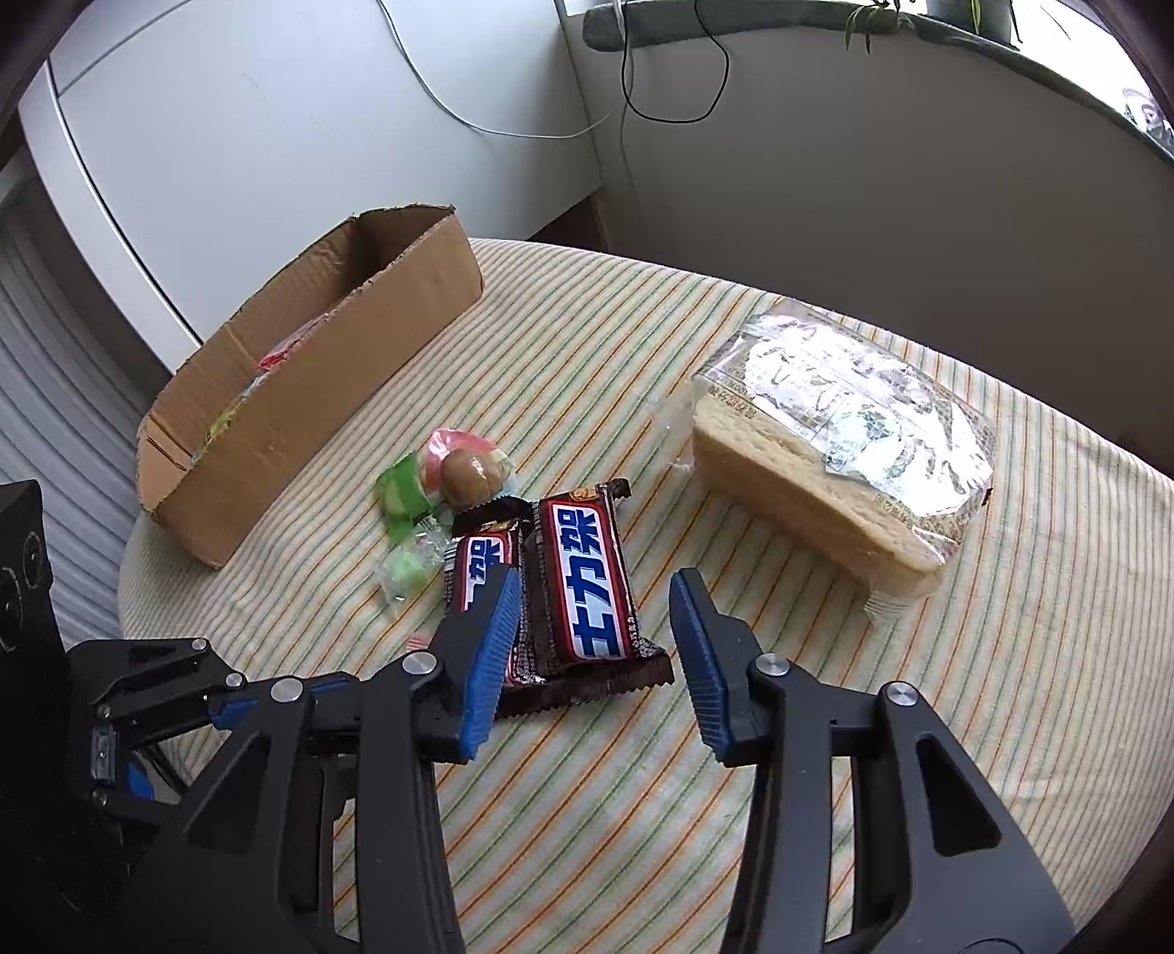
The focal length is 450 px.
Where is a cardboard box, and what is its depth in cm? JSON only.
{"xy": [389, 276], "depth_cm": 21.2}
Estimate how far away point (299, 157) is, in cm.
29.6
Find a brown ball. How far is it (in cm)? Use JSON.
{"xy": [470, 475], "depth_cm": 17.9}
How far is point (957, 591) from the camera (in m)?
0.12
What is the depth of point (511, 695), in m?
0.13
